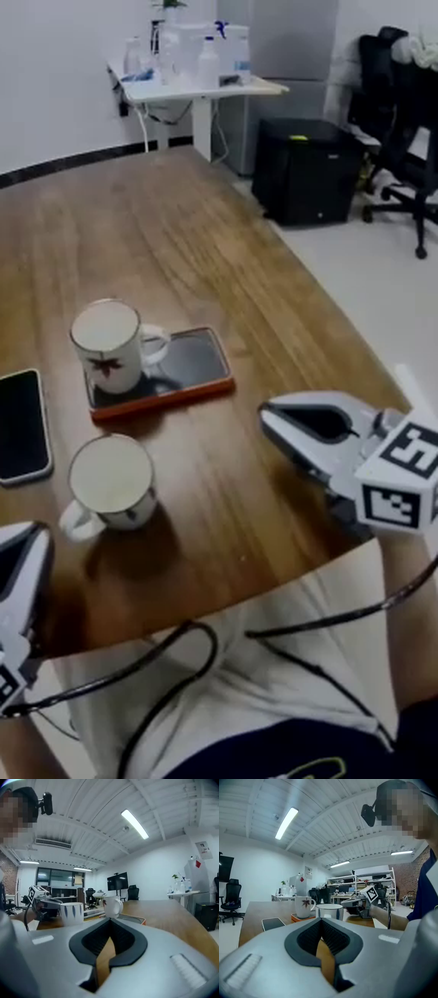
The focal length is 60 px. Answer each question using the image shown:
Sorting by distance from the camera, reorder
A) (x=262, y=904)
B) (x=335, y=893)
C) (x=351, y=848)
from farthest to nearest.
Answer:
1. (x=335, y=893)
2. (x=351, y=848)
3. (x=262, y=904)

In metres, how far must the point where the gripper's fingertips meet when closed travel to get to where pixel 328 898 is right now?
2.051

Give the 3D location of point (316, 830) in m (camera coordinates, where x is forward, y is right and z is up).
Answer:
(1.728, -0.358, 1.989)

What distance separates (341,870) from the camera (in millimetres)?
4479

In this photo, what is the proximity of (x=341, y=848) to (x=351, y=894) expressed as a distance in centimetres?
223.7

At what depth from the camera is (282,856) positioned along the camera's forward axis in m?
2.132

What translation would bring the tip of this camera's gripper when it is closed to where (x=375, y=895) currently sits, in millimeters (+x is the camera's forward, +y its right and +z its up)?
(188, 246, 13)

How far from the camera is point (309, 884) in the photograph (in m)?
3.208

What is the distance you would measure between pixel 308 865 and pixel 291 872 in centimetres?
98.6

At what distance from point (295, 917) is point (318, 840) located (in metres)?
2.702

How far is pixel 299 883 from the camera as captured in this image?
7.268ft

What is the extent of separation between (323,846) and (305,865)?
1.260m

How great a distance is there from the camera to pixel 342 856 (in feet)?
11.479

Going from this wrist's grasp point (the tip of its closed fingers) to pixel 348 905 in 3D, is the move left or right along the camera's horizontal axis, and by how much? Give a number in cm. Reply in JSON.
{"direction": "right", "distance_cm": 10.4}

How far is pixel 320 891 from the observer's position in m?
2.209

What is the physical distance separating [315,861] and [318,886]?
2.348 m

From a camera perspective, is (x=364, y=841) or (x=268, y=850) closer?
(x=268, y=850)

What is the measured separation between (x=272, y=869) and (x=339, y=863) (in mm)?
3246

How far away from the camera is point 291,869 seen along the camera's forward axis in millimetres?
2522

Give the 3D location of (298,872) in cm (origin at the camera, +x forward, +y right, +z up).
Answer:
(281.9, -140.6, 77.0)

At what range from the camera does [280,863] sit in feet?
6.906

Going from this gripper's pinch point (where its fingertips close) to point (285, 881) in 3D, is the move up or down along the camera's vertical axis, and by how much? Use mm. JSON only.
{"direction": "up", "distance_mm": 334}

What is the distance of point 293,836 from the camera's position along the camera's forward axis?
1820 millimetres

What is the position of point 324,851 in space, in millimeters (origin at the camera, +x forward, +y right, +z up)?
(3005, -171, 1880)

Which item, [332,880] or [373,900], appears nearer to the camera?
[373,900]

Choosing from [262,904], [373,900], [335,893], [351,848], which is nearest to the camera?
[373,900]
